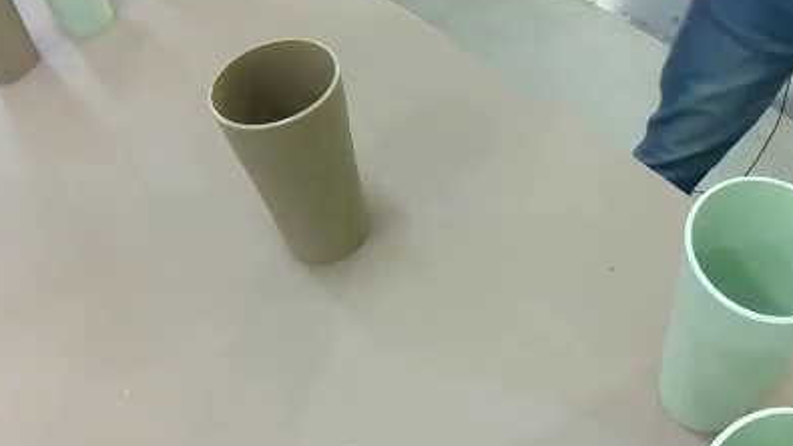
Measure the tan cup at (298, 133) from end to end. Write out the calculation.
Actual size ~ 16.6 cm
Edges: (255, 48), (355, 247)
Apparent size = sqrt((355 - 255)**2 + (247 - 48)**2) = 223 px
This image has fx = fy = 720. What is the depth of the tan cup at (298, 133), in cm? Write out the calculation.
Distance from the camera = focal length * actual size / apparent size = 720 * 16.6 / 223 = 53.6 cm
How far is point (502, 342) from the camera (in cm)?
48.7
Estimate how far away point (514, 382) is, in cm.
46.9
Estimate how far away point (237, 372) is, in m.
0.51
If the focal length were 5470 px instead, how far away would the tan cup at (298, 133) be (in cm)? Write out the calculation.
Distance from the camera = focal length * actual size / apparent size = 5470 * 16.6 / 223 = 407.2 cm
